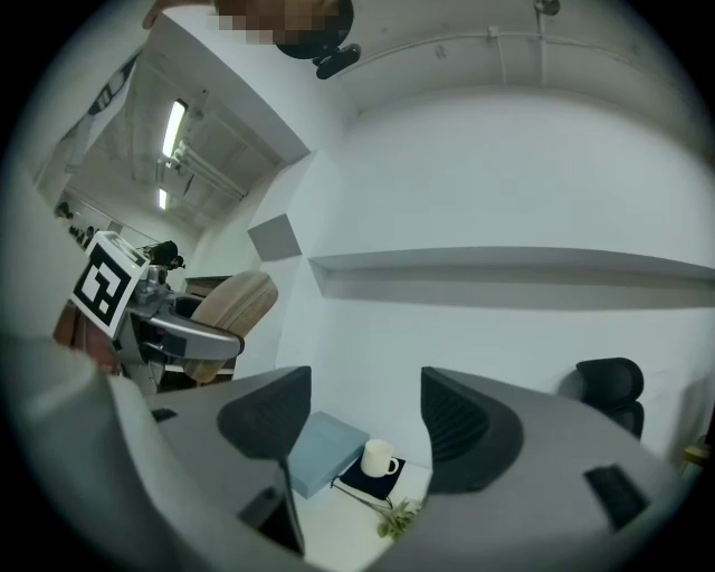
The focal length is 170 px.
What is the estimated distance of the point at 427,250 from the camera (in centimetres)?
53.2

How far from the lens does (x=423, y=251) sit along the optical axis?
21.42 inches

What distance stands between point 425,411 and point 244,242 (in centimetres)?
189.0

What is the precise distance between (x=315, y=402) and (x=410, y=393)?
1.443 ft

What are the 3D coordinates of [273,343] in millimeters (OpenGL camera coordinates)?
(-381, -255, -664)

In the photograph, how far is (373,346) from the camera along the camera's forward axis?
0.655 metres

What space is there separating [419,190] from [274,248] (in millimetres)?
764

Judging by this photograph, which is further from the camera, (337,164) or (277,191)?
(337,164)

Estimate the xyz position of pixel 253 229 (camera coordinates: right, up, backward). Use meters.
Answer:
(-0.613, 0.316, -0.839)

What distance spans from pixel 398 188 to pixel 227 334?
0.770 meters

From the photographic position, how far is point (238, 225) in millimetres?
1818

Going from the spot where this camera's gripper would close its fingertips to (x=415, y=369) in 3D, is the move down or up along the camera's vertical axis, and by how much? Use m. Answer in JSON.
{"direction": "down", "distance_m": 0.251}

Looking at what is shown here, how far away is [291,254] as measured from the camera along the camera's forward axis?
2.616 feet

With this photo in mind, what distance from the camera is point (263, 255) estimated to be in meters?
0.922

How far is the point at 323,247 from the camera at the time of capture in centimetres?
74.9

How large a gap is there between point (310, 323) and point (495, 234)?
2.717 ft

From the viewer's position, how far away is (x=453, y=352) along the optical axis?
0.519 meters

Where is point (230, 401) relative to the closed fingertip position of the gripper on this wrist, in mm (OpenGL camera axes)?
(-38, 12, 64)

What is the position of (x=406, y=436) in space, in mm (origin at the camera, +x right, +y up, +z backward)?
(162, -542, -473)

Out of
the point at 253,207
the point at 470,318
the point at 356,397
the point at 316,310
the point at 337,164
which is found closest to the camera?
the point at 470,318

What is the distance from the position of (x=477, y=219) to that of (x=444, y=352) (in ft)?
1.523

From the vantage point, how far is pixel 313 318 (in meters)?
0.807

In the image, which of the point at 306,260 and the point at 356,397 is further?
the point at 306,260

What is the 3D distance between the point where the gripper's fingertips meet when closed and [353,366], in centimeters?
62.6

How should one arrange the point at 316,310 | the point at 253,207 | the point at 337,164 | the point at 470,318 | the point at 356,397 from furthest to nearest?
the point at 253,207
the point at 337,164
the point at 316,310
the point at 356,397
the point at 470,318

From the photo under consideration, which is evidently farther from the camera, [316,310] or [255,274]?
[316,310]

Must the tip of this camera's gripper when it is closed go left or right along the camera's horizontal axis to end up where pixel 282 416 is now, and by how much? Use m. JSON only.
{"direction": "left", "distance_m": 0.030}
